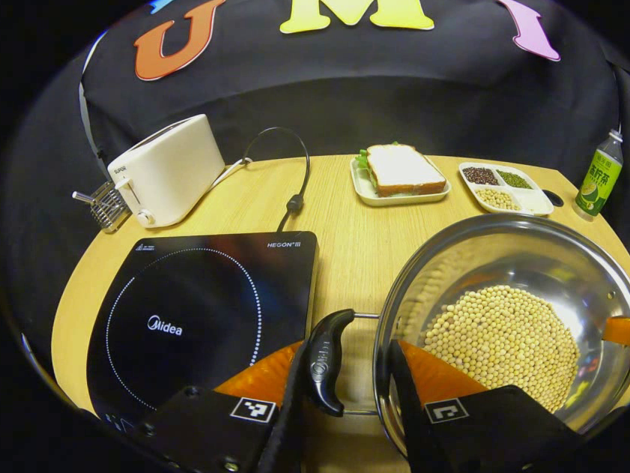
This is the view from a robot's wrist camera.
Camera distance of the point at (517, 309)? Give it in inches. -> 6.0in
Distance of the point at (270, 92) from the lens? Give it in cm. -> 43.5cm
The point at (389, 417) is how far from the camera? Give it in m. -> 0.081m
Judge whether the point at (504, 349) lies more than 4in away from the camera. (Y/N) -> Y
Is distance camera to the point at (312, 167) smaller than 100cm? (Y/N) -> Y
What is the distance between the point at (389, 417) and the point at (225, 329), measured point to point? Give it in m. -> 0.128m
